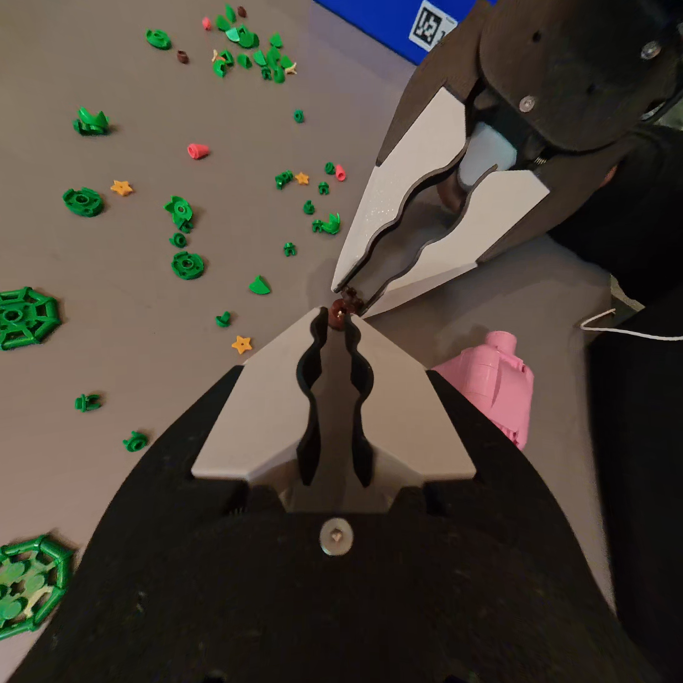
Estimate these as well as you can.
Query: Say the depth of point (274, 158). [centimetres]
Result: around 21.1 centimetres
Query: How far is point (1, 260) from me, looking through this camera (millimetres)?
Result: around 135 millimetres
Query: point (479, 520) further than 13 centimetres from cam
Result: no
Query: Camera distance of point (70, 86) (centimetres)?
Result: around 18.0 centimetres
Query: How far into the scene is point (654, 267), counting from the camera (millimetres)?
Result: around 283 millimetres
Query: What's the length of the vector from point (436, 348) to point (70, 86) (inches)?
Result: around 11.3 inches
